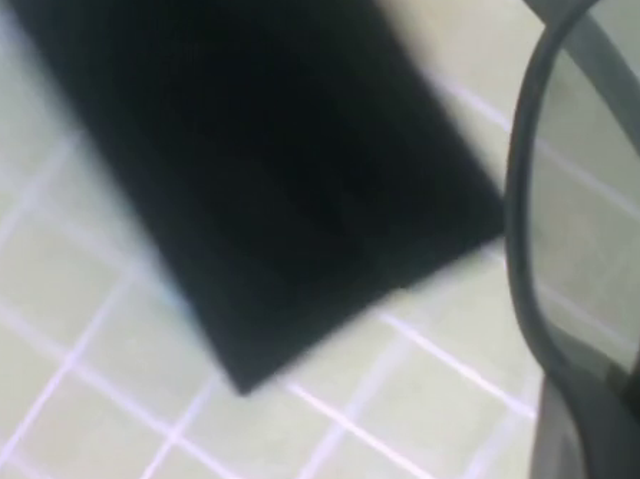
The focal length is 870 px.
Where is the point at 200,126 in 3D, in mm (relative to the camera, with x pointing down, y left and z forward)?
(-40, 43, 314)

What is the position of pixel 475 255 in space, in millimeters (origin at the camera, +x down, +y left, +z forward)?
(6, -55, 309)

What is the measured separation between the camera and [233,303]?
31.1 centimetres

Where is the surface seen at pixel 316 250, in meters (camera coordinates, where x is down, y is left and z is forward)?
(0.004, 0.001, 0.310)

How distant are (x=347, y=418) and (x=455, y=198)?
87 millimetres

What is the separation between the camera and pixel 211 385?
313 mm

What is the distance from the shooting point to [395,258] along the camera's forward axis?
0.309m

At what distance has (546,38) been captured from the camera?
0.304 m

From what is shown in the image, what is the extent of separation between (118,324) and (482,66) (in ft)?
0.526

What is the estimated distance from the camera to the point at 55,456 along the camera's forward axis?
314 millimetres

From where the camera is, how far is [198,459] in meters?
0.312

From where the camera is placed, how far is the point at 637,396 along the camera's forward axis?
0.105 metres

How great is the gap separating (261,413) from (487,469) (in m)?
0.082

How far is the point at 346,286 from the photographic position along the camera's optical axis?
309 millimetres

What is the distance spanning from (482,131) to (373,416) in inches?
4.27

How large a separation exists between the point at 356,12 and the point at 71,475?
199 millimetres

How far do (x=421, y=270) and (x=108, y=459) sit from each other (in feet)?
0.436

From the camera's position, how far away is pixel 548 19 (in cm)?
31.0
